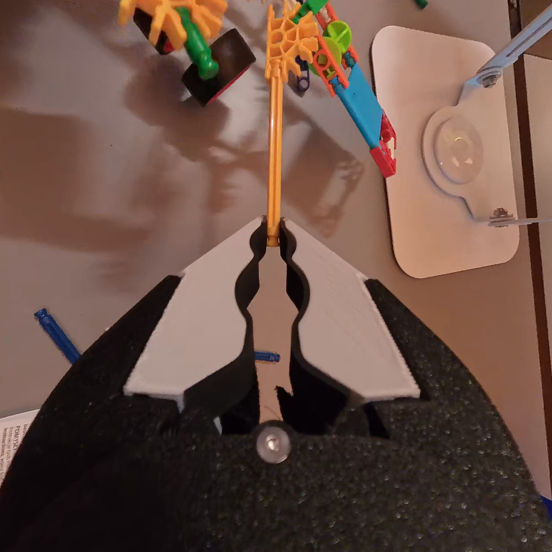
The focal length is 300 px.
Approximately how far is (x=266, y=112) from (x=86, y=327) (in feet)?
0.62

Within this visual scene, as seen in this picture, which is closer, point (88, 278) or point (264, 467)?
point (264, 467)

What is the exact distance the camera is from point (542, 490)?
348 mm

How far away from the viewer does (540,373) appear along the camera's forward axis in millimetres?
342

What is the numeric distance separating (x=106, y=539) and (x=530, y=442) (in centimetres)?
44.1

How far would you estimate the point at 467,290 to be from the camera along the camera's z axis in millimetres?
299

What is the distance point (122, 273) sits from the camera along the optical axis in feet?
0.62

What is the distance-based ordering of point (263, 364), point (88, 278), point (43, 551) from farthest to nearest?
point (263, 364), point (88, 278), point (43, 551)

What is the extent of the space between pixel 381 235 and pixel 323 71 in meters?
0.15

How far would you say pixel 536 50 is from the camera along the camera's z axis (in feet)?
1.07

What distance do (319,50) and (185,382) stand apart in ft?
0.51

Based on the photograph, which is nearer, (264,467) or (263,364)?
(264,467)

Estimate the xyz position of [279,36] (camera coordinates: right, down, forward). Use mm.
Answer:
(2, -104, 122)

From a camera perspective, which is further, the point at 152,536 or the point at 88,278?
the point at 88,278

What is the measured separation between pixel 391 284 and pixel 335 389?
216 mm

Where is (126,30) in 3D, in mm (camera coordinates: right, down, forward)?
(-96, -158, 181)

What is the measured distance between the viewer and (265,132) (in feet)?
0.71

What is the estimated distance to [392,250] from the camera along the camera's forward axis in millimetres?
264

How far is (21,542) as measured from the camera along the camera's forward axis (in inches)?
1.74

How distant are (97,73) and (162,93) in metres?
0.04

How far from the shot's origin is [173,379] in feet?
0.22

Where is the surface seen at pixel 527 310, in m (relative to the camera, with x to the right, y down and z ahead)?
(0.275, 0.036, 0.332)

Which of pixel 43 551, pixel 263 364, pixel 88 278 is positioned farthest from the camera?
pixel 263 364
